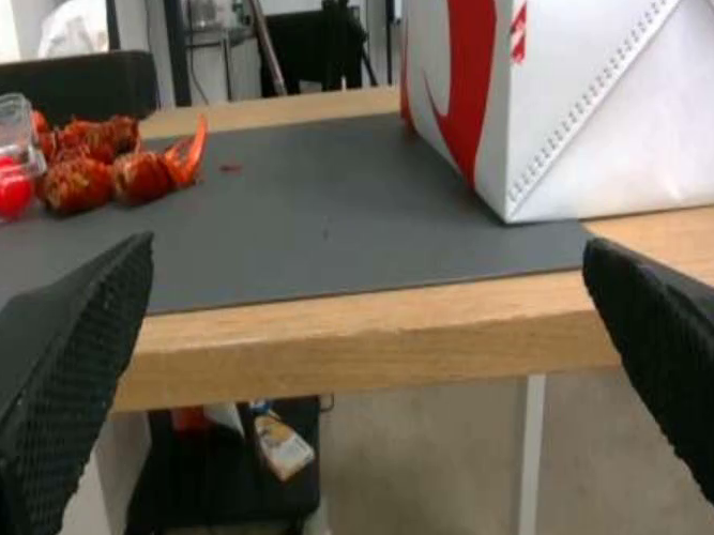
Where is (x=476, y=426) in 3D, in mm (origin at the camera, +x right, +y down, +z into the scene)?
(324, 324, 1465)

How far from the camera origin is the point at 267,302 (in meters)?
0.237

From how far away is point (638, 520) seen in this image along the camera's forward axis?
1188 mm

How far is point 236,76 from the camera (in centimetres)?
204.9

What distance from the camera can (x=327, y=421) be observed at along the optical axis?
150.0 centimetres

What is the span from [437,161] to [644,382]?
316mm

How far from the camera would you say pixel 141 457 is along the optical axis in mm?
1272

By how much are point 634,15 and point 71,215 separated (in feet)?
1.225

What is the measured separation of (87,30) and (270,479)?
838 mm

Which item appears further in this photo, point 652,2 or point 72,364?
point 652,2

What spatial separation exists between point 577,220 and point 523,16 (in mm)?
87

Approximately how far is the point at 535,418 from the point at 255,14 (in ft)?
7.006

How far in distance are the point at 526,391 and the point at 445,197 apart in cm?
68.4

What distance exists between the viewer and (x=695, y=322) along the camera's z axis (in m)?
0.093

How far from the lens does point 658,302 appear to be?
0.102 metres

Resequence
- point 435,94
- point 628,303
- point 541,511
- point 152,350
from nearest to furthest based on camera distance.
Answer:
point 628,303 < point 152,350 < point 435,94 < point 541,511

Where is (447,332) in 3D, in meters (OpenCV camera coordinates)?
(0.035, 0.019, 0.210)

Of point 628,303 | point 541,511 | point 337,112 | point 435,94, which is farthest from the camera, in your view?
point 541,511

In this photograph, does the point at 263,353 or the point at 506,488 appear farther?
the point at 506,488

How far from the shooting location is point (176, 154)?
0.414 metres

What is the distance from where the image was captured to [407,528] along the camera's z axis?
1.208 meters

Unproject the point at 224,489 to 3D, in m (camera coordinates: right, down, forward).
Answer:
(-0.315, 0.390, 1.219)

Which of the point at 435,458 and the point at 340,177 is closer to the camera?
the point at 340,177
